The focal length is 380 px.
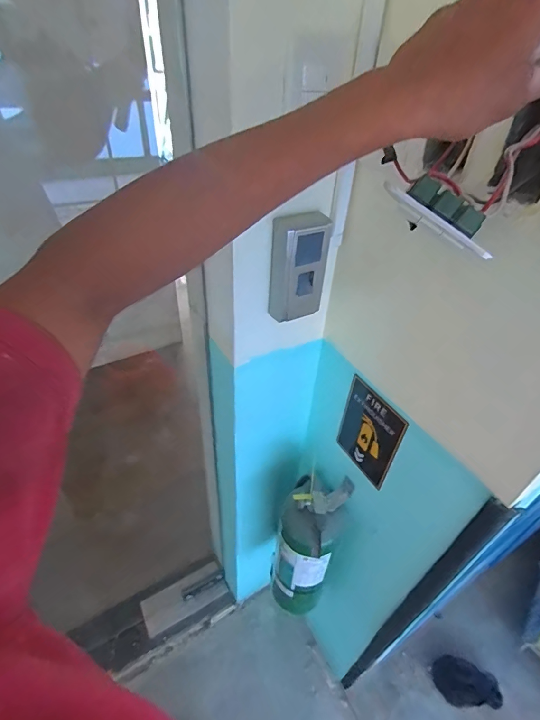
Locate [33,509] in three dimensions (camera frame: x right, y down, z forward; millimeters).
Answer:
(-137, 87, 218)

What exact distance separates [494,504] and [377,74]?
18.63 inches

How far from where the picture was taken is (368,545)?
1.157 meters

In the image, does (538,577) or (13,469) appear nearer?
(13,469)

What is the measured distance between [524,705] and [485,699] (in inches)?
4.15

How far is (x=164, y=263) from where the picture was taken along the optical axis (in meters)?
0.250

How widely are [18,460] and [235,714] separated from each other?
1.340m

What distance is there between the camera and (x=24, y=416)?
20.7cm

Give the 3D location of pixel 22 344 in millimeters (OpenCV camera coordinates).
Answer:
(-134, -9, 204)

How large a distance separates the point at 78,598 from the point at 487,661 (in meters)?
1.457

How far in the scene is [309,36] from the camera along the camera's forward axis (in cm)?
39.4

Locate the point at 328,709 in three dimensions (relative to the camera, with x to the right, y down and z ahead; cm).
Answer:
(17.1, 102.2, 109.9)

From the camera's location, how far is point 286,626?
1.220 meters

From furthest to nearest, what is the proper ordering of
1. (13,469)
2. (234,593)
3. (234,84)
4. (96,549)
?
(96,549)
(234,593)
(234,84)
(13,469)

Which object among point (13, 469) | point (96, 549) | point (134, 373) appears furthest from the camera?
point (134, 373)

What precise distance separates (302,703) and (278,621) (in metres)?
0.211

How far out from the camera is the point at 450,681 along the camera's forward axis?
1149mm

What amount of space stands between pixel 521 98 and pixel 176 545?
171.4cm

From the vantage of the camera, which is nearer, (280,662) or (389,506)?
(389,506)

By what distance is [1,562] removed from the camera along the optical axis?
20.5cm

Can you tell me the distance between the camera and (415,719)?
3.589 feet

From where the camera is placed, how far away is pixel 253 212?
253mm

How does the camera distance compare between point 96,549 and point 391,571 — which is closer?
point 391,571
